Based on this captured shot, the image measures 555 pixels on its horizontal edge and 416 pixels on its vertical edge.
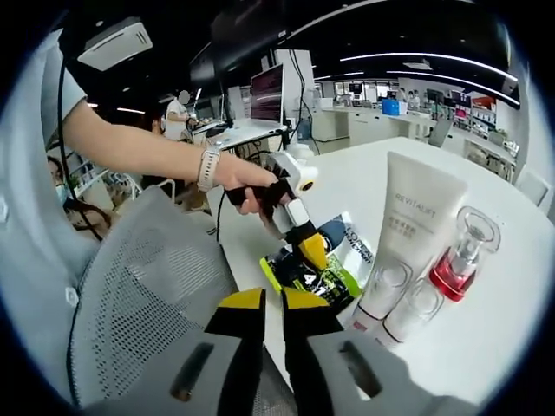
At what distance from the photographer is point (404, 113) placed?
207.4cm

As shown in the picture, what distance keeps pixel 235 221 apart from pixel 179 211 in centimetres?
13.7

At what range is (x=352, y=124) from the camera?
2.605 meters

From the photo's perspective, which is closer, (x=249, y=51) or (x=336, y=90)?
(x=249, y=51)

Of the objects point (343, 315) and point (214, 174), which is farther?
point (214, 174)

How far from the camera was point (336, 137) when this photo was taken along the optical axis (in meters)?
3.286

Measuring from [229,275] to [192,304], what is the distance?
11.0cm

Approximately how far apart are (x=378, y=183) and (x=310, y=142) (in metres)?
3.193

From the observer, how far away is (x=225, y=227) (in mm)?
376

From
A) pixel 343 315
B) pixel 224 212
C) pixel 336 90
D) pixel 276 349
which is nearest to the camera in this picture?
pixel 276 349

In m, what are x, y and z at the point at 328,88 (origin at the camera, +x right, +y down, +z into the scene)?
(1.591, -3.544, 4.450)

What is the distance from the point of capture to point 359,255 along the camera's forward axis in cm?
23.8

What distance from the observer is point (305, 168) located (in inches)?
10.41

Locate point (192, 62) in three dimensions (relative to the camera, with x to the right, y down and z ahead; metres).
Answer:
(-0.813, -1.439, 1.249)

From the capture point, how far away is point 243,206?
26.4 centimetres

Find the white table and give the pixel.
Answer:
(512, 286)

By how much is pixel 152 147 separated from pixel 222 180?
0.123 m

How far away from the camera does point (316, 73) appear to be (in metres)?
4.263

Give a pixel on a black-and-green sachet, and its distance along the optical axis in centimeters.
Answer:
[307, 276], 22.1 centimeters
